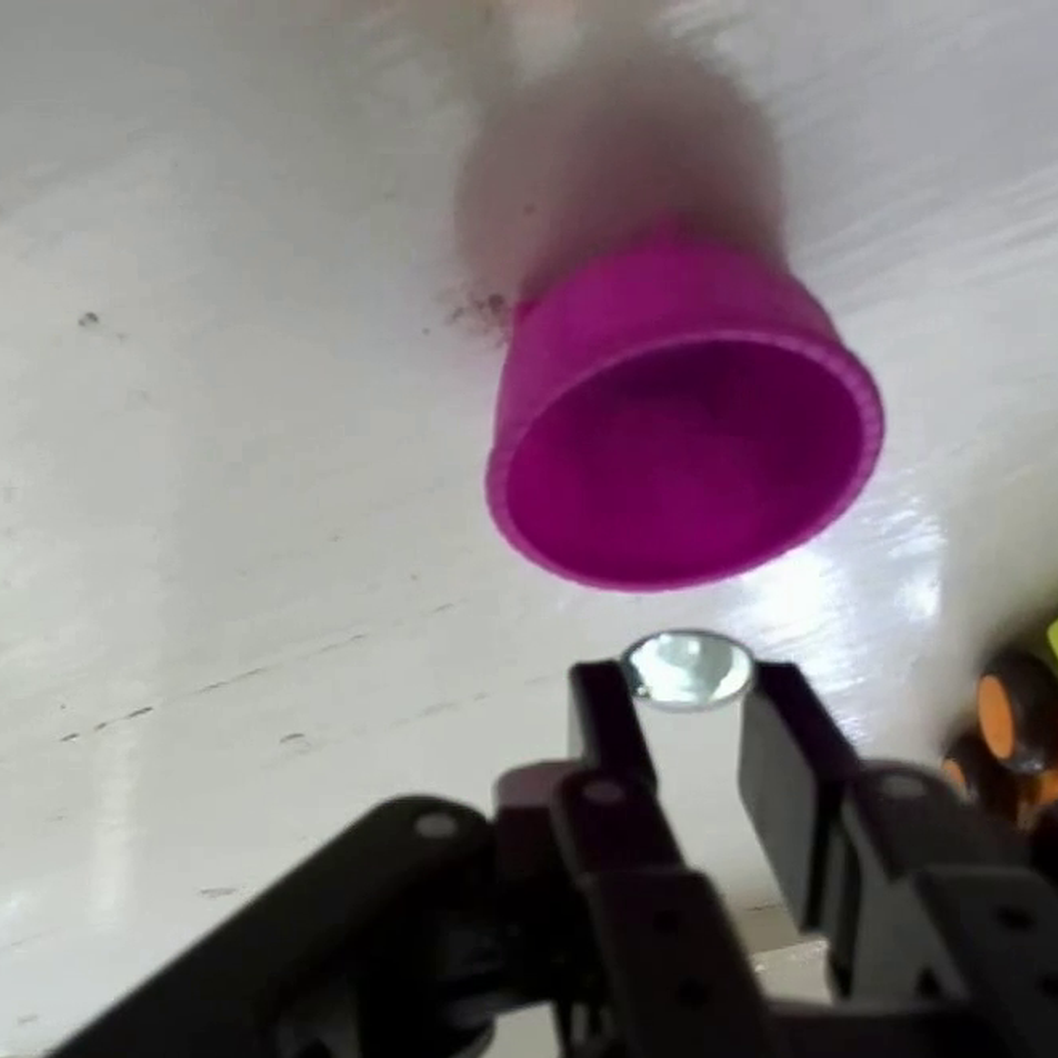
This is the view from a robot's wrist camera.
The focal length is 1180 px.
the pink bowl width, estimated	0.054 metres
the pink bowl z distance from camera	0.206 metres
